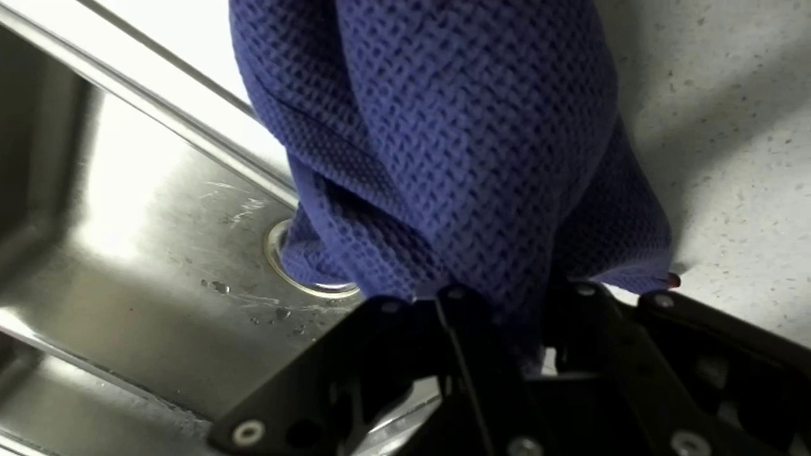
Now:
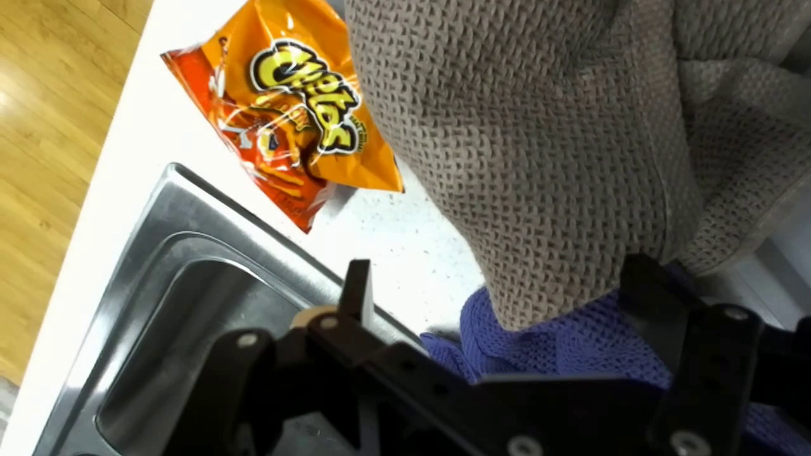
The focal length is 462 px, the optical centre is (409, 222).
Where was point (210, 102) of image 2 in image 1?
out of view
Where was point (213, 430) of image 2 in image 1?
on the gripper
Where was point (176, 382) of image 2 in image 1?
[51, 238]
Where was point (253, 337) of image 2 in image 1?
on the gripper
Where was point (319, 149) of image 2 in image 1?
out of view
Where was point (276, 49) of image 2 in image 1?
out of view
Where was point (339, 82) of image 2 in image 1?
out of view
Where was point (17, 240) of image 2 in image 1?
out of view
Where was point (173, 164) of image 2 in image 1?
out of view
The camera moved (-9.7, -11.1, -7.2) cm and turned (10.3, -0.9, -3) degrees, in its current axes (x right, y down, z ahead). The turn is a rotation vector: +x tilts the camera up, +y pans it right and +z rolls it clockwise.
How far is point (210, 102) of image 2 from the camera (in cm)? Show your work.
Same point in image 1: out of view, so can't triangulate
Depth ≈ 22.0 cm
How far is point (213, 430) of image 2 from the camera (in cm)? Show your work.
Same point in image 1: it moves with the camera, so can't triangulate
Depth ≈ 8.0 cm
